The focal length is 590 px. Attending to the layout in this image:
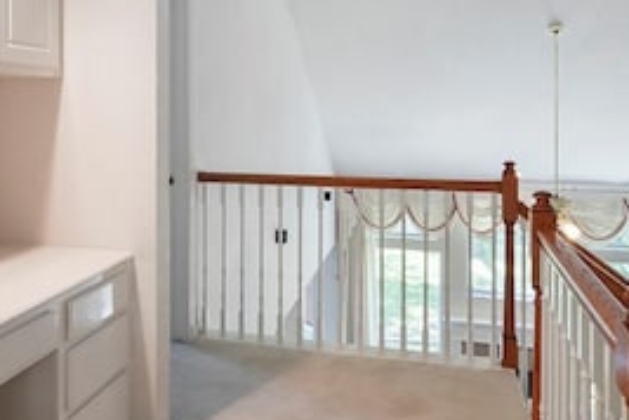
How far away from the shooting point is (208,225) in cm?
380

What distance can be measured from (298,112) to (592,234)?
4.33 meters

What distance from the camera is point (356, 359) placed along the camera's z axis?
3387 millimetres

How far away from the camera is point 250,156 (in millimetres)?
4336

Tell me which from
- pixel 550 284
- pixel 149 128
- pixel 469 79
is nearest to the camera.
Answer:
pixel 550 284

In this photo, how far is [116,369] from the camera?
2.24 metres

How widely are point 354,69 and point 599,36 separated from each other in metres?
2.09

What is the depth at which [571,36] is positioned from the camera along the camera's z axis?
4.89m

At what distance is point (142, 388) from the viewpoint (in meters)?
2.35

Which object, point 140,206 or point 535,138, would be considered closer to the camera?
point 140,206

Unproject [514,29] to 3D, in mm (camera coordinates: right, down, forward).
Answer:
(1641, -1515, 4829)

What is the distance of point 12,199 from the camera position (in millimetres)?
2316

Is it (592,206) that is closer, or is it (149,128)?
(149,128)

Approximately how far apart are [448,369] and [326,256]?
3744 millimetres

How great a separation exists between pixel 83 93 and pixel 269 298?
9.67 ft

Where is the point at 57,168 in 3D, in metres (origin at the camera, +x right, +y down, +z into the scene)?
(-1.01, -0.17, 2.26)

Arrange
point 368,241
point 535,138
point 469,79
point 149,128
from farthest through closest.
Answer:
point 368,241
point 535,138
point 469,79
point 149,128

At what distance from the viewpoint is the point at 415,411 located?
2860 millimetres

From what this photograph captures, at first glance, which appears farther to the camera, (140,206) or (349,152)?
(349,152)

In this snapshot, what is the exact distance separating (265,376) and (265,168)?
1.96 meters

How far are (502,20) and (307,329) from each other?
11.4 feet

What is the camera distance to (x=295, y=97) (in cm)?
546

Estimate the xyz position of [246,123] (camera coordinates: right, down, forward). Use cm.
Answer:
(-50, -64, 419)
